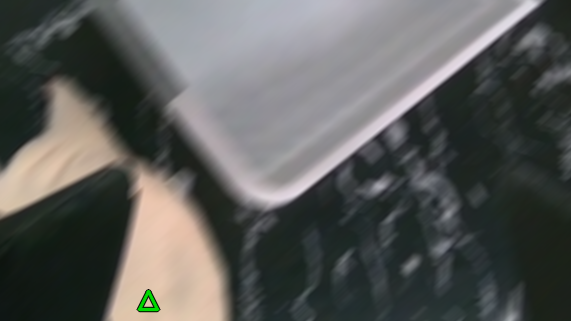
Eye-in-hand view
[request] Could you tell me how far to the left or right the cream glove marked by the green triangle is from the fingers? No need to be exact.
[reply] 0.08 meters to the left
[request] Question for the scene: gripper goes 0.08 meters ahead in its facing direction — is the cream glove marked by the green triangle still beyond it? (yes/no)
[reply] no
